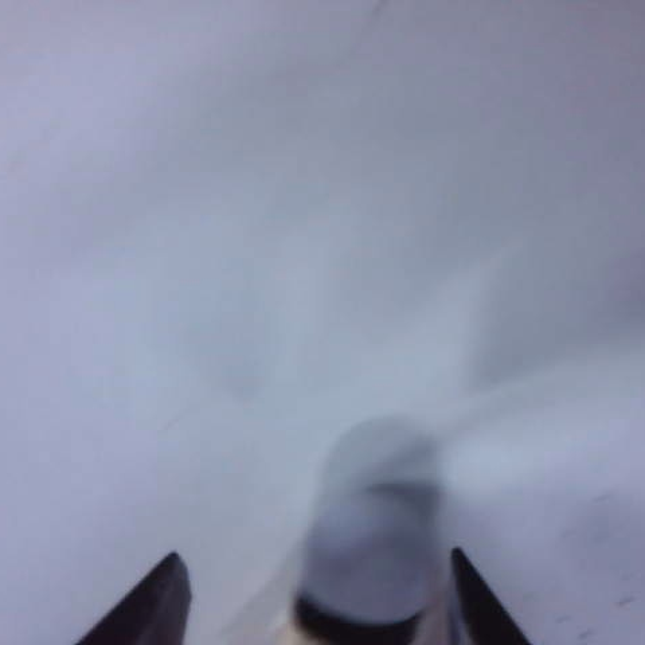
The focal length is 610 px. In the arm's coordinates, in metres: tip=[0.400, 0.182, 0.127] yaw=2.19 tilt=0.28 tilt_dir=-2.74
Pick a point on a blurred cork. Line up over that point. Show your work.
Blurred cork: pixel (370, 539)
Spot straight below the gripper: (330, 437)
Offset right in the image ≈ 0.009 m
Offset up in the image ≈ -0.027 m
Image right, in the arm's axes = (cos(yaw), sin(yaw)) = (cos(2.19), sin(2.19)) = (-0.580, 0.814)
Image up, in the arm's axes = (-sin(yaw), cos(yaw)) = (-0.814, -0.580)
Move = offset right * image right + offset up * image up = 0.009 * (-0.580, 0.814) + (-0.027) * (-0.814, -0.580) = (0.017, 0.023) m
Goal = tip + move = (0.400, 0.182) + (0.017, 0.023) = (0.417, 0.205) m
Length of the move = sqrt(0.017^2 + 0.023^2) = 0.029 m
Lined up before the move (within 0.02 m)? 0.029 >= 0.02, so no
